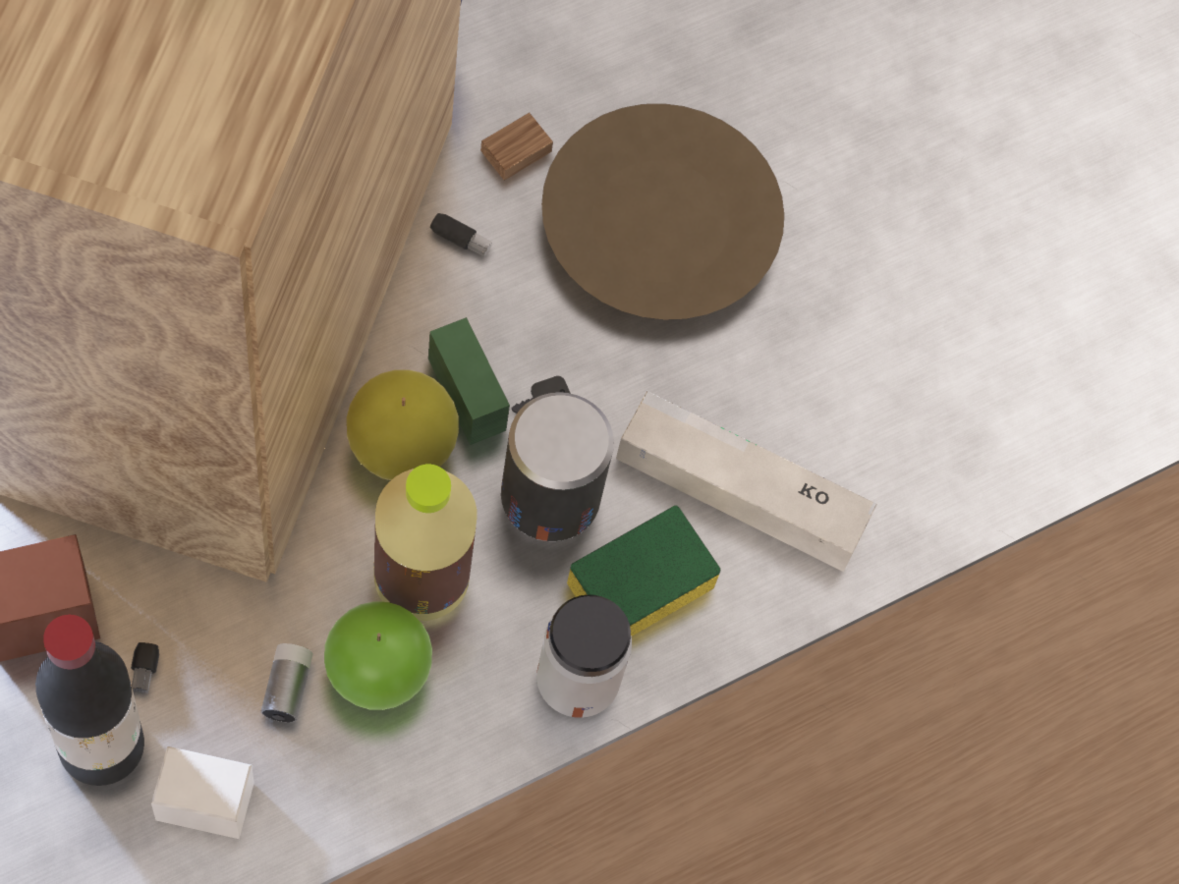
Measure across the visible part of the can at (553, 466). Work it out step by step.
Actual span: about 7.1 cm
Edge pixels: (506, 455), (606, 479)
Span in the image = sqrt((606 - 506)^2 + (479 - 455)^2) = 103 px
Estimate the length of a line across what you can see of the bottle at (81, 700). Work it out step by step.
Actual span: about 5.8 cm
Edge pixels: (43, 714), (131, 684)
Span in the image = sqrt((131 - 43)^2 + (714 - 684)^2) = 93 px
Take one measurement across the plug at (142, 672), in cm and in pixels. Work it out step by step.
Actual span: about 3.5 cm
Edge pixels: (139, 692), (147, 643)
Span in the image = sqrt((147 - 139)^2 + (692 - 643)^2) = 50 px
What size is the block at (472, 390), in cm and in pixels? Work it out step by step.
Actual span: about 8.7 cm
Edge pixels: (442, 327), (494, 434)
Span in the image = sqrt((494 - 442)^2 + (434 - 327)^2) = 119 px
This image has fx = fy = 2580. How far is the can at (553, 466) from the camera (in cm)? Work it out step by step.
Distance = focal length * actual span / span in the image = 2580 * 7.1 / 103 = 177.8 cm
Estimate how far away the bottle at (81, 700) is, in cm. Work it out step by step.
Distance = focal length * actual span / span in the image = 2580 * 5.8 / 93 = 160.9 cm
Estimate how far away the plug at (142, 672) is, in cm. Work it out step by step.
Distance = focal length * actual span / span in the image = 2580 * 3.5 / 50 = 180.6 cm
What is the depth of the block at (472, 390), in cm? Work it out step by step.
Distance = focal length * actual span / span in the image = 2580 * 8.7 / 119 = 188.6 cm
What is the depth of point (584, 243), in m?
1.980
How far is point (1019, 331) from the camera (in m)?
1.992
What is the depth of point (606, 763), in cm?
248.4
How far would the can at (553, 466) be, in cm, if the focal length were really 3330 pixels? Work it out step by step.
Distance = focal length * actual span / span in the image = 3330 * 7.1 / 103 = 229.5 cm
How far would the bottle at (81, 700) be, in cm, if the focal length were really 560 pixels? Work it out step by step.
Distance = focal length * actual span / span in the image = 560 * 5.8 / 93 = 34.9 cm
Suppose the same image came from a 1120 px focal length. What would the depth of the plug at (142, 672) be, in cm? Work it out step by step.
Distance = focal length * actual span / span in the image = 1120 * 3.5 / 50 = 78.4 cm
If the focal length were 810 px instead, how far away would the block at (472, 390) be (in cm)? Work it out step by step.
Distance = focal length * actual span / span in the image = 810 * 8.7 / 119 = 59.2 cm
